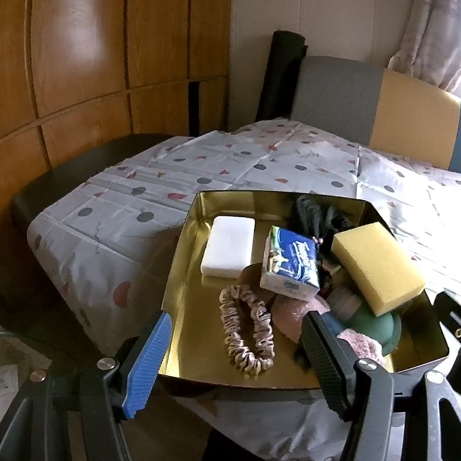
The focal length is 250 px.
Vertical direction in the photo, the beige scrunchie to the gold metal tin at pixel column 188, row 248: up.
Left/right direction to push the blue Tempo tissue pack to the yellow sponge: right.
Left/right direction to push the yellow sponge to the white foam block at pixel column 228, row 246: left.
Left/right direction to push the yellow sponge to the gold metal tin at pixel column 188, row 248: left.
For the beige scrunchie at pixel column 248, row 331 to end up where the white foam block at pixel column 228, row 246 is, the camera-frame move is 2 centimetres to the left, 8 centimetres up and 8 centimetres forward.
